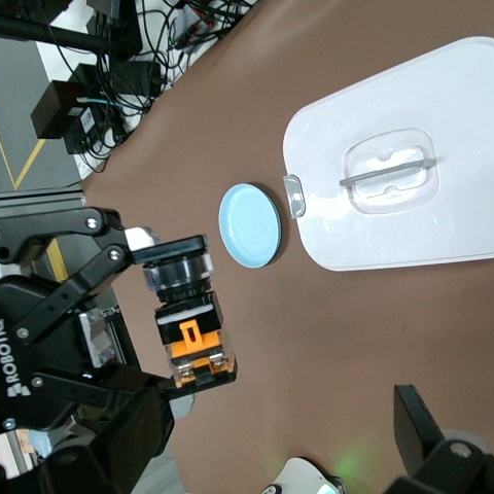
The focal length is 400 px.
The camera depth at the switch near <189, 333> is 8.0 inches.
For the fingers to line up with the switch near <189, 333>, the hand should shift 1.8 inches to the left.
